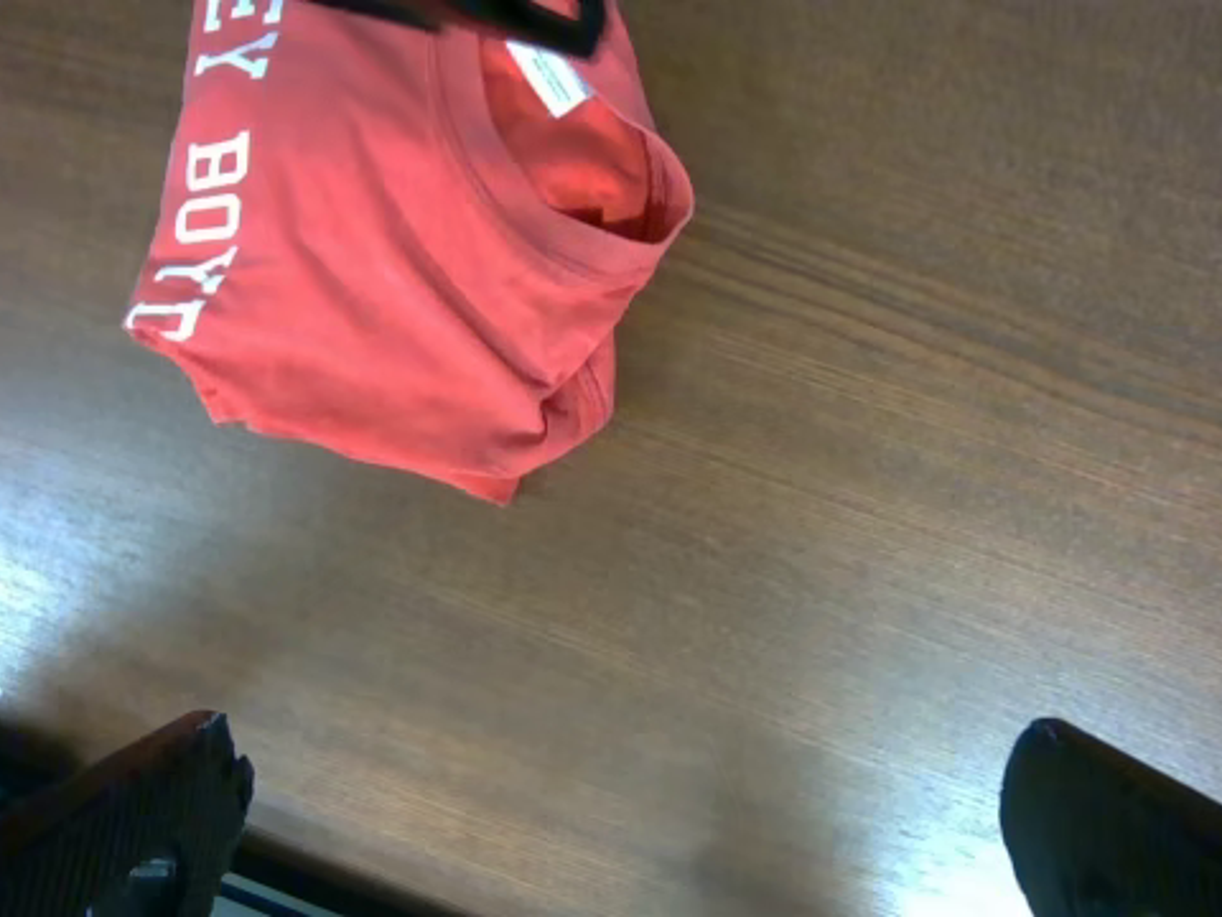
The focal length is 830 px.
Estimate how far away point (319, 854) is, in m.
0.401
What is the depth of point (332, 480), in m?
0.391
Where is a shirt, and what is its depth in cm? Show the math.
Position in the image: (398, 258)
Edge pixels: (168, 167), (654, 273)
Size in pixels = sqrt((654 - 168)**2 + (273 - 167)**2) = 497 px
True size ~ 21.1 cm
Distance from the camera = focal length * true size / size in pixels = 830 * 21.1 / 497 = 35.2 cm
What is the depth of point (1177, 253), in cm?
34.4
